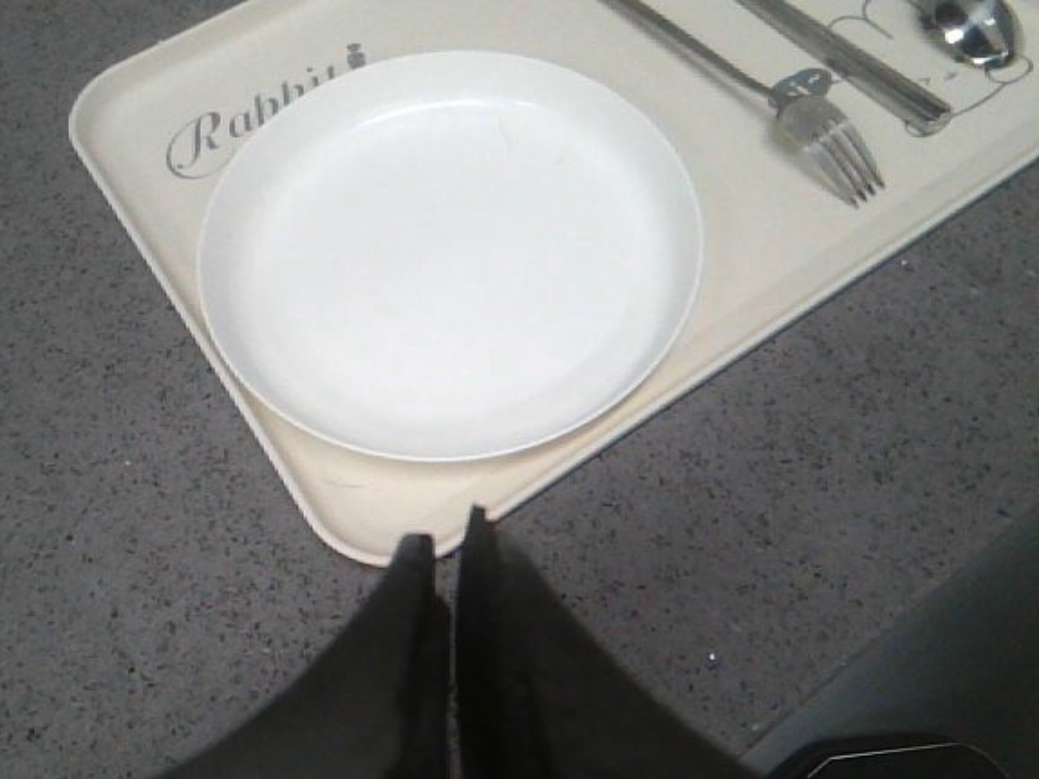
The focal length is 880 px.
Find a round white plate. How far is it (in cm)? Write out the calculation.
Position in the image: (450, 248)
Edges: (199, 256), (700, 256)
Size in pixels = 700 - 199 = 501 px
True size ~ 18.0 cm
Depth = focal length * true size / size in pixels = 880 * 18.0 / 501 = 31.6 cm
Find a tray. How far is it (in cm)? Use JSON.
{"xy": [161, 122], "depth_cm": 38.4}
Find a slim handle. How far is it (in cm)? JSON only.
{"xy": [907, 100], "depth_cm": 35.7}
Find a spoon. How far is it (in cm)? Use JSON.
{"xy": [964, 37], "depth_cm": 36.9}
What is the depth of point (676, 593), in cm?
27.4
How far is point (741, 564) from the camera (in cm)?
27.6
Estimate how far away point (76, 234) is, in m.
0.360
